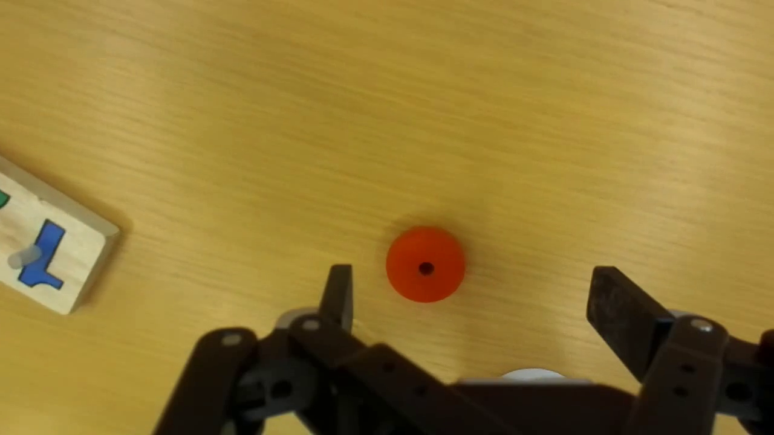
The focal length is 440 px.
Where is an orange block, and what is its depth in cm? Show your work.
Position in the image: (426, 256)
Edges: (386, 264), (465, 264)
Apparent size = 465 - 386 = 79 px
True size ≈ 3.8 cm
Depth = focal length · true size / apparent size = 440 · 3.8 / 79 = 21.2 cm
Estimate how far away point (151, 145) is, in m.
0.20
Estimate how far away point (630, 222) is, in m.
0.21
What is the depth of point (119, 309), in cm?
23.5
